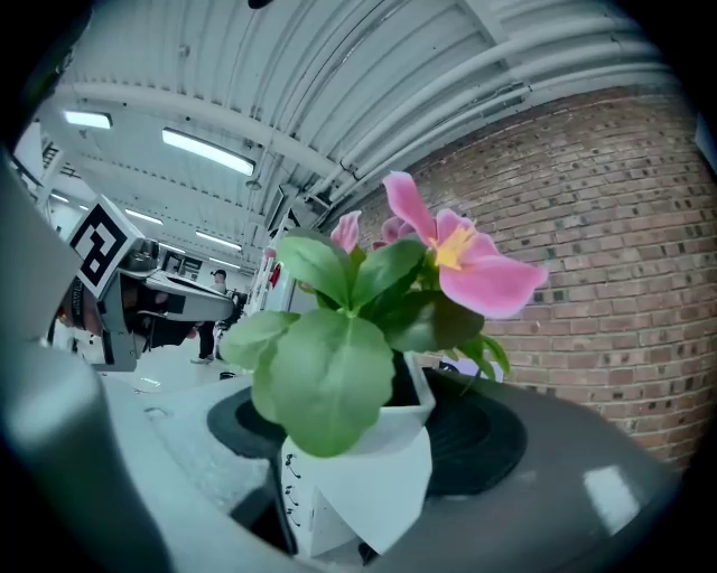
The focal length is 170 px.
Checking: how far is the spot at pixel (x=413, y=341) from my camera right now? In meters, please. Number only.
0.07

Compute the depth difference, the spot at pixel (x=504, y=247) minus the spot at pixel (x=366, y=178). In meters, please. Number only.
-0.84

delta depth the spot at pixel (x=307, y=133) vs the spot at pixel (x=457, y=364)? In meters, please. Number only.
0.82

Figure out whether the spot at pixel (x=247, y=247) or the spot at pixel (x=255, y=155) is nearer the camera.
spot at pixel (x=255, y=155)

